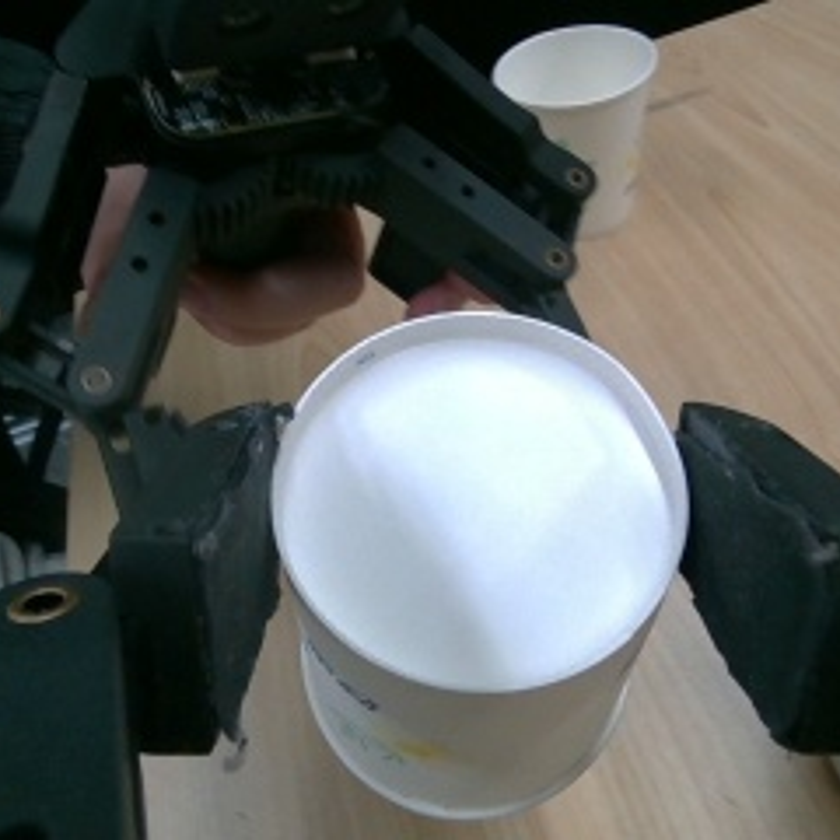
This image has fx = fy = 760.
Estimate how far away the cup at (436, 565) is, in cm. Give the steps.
True size ≈ 4.4 cm
Edges: (285, 565), (673, 565)
Apparent size = 673 − 285 = 388 px
Distance = focal length × true size ÷ apparent size = 760 × 4.4 ÷ 388 = 8.6 cm
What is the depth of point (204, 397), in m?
0.37
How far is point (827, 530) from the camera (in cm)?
7.0
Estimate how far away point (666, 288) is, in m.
0.35
